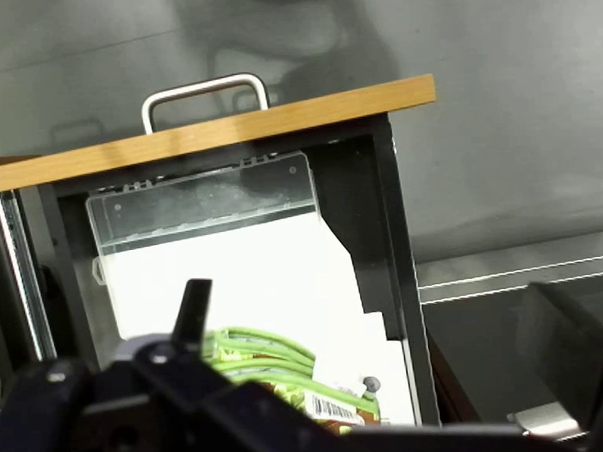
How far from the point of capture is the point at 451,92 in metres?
1.201

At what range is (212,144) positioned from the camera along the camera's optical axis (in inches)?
16.42

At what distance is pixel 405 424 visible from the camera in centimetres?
52.1

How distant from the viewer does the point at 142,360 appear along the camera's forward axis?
0.110 metres

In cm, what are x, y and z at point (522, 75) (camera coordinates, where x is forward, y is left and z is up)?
(119.3, -44.3, 30.3)

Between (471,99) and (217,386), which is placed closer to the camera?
(217,386)

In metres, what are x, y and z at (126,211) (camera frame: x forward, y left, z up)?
(0.502, 0.157, 0.013)

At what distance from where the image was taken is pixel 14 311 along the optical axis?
493 millimetres

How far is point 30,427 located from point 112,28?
124.5 centimetres

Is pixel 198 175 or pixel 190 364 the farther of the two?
pixel 198 175

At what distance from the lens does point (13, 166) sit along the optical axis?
1.397 feet

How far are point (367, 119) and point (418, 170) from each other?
0.825 metres

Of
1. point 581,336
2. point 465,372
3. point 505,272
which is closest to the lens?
point 581,336

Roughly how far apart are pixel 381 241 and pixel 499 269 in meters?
0.626

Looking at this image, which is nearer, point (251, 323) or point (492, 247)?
point (251, 323)

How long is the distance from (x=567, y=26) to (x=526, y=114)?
7.08 inches

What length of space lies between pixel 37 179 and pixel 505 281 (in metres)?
0.795

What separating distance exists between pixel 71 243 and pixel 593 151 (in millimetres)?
1099

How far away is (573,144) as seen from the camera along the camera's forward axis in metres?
1.212

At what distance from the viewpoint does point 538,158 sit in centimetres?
121.7

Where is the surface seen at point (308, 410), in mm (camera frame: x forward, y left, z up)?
(455, -5, -148)

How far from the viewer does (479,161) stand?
1.221 m

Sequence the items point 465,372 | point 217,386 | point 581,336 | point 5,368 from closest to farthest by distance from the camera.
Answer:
point 217,386 < point 581,336 < point 5,368 < point 465,372
